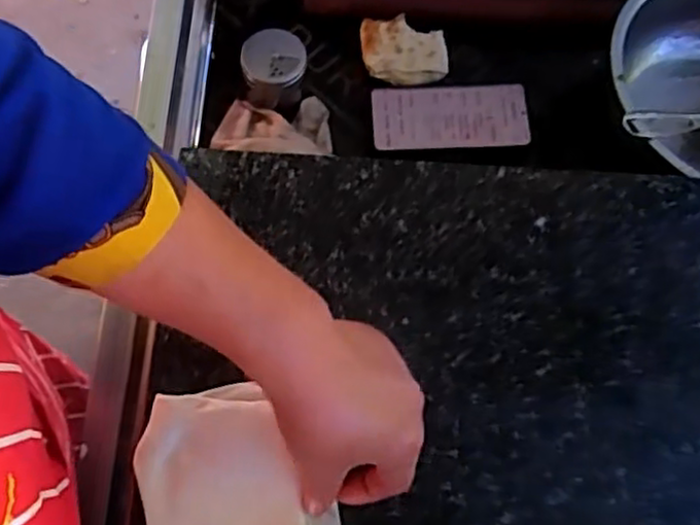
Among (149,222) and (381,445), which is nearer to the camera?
(149,222)

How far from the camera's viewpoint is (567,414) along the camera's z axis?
1.590 feet

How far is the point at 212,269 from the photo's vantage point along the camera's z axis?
0.330m

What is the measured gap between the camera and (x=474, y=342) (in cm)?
49.4

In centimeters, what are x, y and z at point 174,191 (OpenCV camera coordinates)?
(-7.8, -3.2, 31.2)

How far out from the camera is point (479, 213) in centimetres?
51.9

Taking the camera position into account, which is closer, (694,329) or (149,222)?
(149,222)

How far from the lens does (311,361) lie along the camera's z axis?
0.359m

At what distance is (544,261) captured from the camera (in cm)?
51.1

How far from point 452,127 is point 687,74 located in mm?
266

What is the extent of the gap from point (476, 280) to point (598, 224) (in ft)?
0.312

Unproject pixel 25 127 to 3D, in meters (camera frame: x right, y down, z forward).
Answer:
(-0.129, -0.054, 0.270)

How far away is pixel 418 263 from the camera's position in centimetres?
50.7

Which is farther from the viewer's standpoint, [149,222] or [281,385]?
[281,385]

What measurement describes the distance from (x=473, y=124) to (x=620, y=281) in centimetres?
27.0

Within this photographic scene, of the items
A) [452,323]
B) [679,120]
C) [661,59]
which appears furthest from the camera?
[661,59]

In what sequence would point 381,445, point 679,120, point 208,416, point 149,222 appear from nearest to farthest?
point 149,222
point 381,445
point 208,416
point 679,120

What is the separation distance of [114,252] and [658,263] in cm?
37.7

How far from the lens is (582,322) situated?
0.503 meters

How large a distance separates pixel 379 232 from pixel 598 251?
149mm

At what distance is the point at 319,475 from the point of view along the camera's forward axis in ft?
1.322

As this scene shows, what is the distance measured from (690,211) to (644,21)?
30.5 centimetres

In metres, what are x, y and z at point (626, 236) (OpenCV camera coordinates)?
(0.188, -0.020, 0.521)
